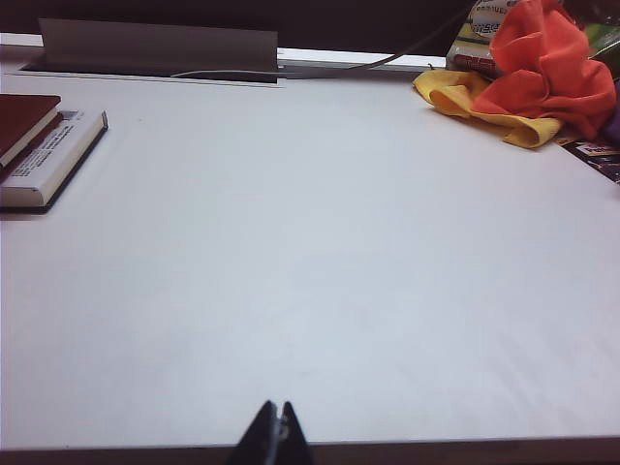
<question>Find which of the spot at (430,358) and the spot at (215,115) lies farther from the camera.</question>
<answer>The spot at (215,115).</answer>
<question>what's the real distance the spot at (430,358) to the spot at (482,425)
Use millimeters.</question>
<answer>45 millimeters.</answer>
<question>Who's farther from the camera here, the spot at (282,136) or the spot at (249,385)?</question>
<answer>The spot at (282,136).</answer>
